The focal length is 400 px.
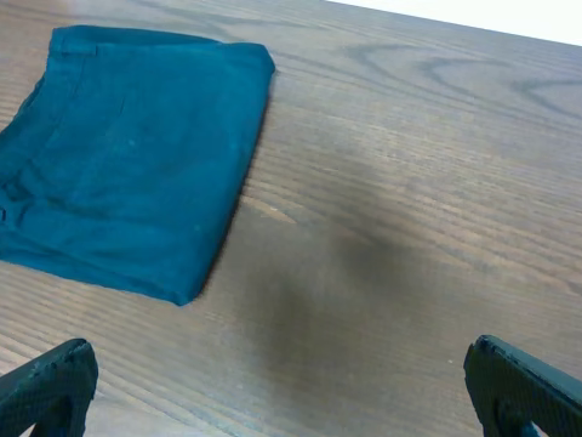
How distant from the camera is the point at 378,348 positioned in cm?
31.0

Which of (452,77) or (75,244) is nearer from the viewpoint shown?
(75,244)

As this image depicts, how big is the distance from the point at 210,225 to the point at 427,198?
208 mm

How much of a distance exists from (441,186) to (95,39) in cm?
40.2

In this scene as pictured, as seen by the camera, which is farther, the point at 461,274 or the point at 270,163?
the point at 270,163

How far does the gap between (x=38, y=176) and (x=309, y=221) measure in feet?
0.80

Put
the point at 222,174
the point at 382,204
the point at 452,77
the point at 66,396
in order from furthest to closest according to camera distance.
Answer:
the point at 452,77, the point at 382,204, the point at 222,174, the point at 66,396

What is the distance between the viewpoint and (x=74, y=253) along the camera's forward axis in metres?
0.31

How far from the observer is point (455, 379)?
0.30 meters

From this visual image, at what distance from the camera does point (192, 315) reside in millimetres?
321

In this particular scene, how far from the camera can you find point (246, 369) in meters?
0.30

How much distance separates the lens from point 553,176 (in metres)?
0.40

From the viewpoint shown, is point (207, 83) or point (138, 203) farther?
point (207, 83)

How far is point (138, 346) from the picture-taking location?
307 mm

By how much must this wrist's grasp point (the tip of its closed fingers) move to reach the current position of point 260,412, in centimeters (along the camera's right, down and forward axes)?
(-2.0, 10.7, 19.1)

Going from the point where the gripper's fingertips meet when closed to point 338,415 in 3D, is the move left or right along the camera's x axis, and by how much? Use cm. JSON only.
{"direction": "right", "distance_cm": 3.7}

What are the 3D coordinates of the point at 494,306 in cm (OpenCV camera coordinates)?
(16.9, 7.3, 32.9)

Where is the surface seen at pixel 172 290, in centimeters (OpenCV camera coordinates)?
(-9.1, 5.5, 29.9)

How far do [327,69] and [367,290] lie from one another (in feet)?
0.91

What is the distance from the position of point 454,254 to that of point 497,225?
5.6cm

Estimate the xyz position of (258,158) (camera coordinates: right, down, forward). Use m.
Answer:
(-0.033, -0.061, 0.403)

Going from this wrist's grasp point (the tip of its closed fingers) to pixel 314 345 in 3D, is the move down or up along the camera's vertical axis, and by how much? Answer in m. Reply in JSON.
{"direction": "down", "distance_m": 0.066}

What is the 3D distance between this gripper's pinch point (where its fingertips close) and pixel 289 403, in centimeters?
21.9

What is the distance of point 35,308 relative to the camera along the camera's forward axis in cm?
31.9

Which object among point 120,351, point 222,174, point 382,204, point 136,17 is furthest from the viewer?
point 136,17

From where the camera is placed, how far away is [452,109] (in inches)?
17.41

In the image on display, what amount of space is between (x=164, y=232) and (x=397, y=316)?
7.91 inches
